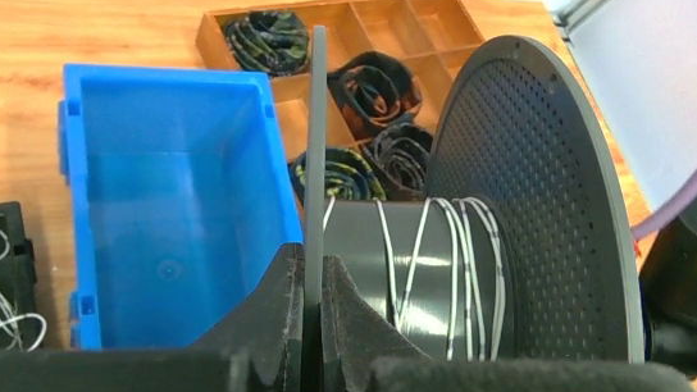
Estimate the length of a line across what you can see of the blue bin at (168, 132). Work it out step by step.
Physical span ≈ 14.8 cm
Opposite edges: (73, 208), (292, 195)
Apparent span = √((292 − 73)² + (208 − 195)²) = 219 px
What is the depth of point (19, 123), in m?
0.47
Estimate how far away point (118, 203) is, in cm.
46.9
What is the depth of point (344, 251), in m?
0.17
